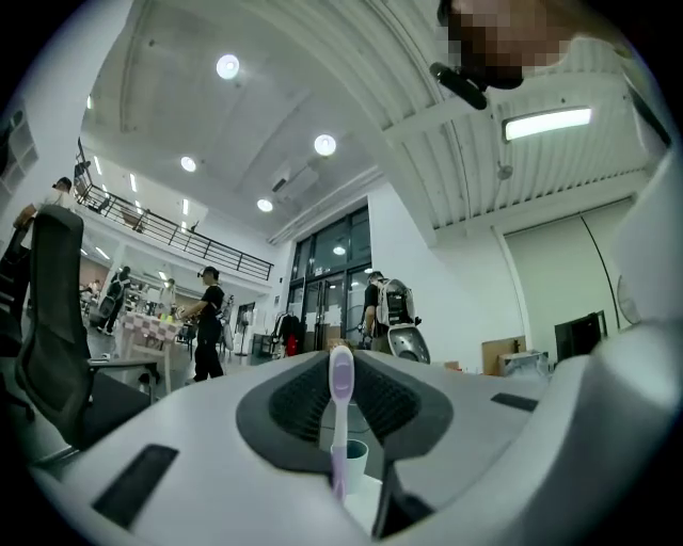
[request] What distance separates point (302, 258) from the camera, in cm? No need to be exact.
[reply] 612
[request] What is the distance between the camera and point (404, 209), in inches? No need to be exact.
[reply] 132
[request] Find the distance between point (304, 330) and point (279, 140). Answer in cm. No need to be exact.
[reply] 569
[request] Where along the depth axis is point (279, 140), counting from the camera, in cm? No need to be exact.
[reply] 372
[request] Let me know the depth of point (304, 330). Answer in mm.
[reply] 4629
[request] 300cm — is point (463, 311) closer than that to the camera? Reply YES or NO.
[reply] YES
